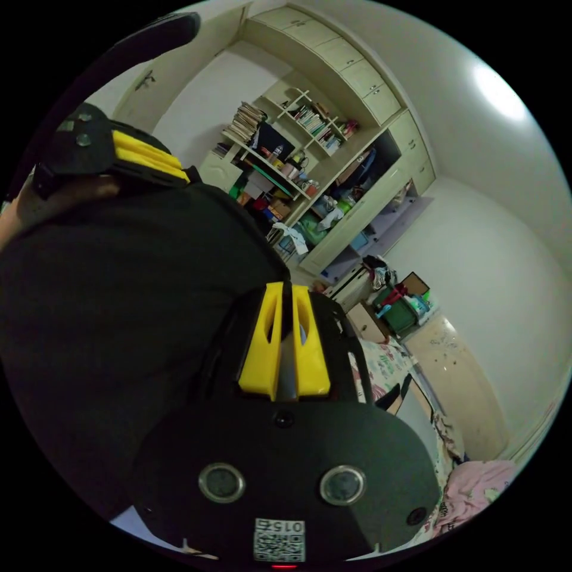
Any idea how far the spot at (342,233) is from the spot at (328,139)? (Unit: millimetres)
1816 mm
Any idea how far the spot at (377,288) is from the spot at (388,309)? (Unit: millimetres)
440 mm
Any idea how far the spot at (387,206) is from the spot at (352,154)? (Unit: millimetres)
1588 mm
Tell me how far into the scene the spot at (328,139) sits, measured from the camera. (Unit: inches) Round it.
90 in
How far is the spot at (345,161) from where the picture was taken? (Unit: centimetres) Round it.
217 cm
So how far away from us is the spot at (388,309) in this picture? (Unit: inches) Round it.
85 in
